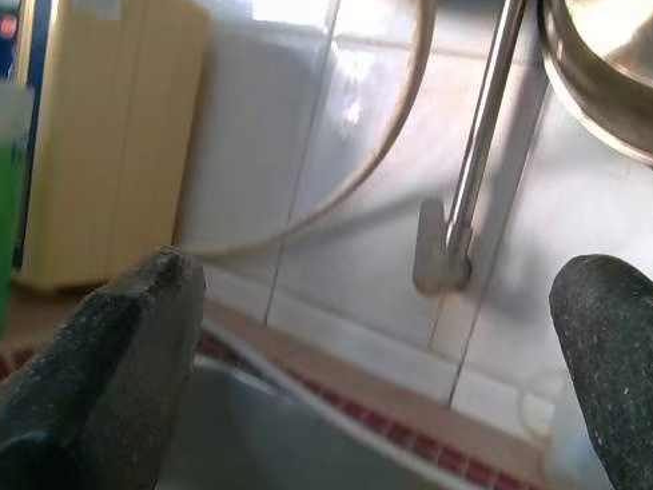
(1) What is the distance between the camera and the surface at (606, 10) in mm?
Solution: 324 mm
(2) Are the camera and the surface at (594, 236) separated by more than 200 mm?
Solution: yes
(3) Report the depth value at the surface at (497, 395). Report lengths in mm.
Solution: 420 mm
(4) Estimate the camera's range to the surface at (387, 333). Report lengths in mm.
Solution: 465 mm
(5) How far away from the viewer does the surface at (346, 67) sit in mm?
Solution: 478 mm
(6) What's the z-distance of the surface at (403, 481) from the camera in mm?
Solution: 357 mm
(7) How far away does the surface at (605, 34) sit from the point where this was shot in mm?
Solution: 325 mm
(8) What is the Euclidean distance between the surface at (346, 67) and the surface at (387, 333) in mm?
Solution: 237 mm
